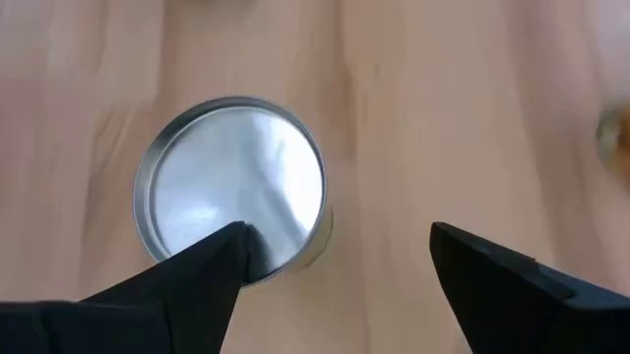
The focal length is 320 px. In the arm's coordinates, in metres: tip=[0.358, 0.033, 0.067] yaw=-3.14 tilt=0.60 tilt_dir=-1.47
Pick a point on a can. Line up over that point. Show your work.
Can: pixel (230, 168)
Going straight down, the gripper lands at: (338, 243)
Gap right in the picture ~ -0.040 m
Gap up in the picture ~ 0.023 m
Picture right, in the arm's axes = (cos(yaw), sin(yaw)) = (cos(-3.14), sin(-3.14)) = (-1.000, -0.002)
Picture up, in the arm's axes = (-sin(yaw), cos(yaw)) = (0.002, -1.000)
Move = gap right * picture right + gap up * picture up = -0.040 * (-1.000, -0.002) + 0.023 * (0.002, -1.000) = (0.040, -0.023) m
New position = tip + move = (0.358, 0.033) + (0.040, -0.023) = (0.398, 0.010) m
Distance to move = sqrt(0.040**2 + (-0.023)**2) = 0.046 m
Lined up already (within 0.02 m)? 0.046 >= 0.02, so no
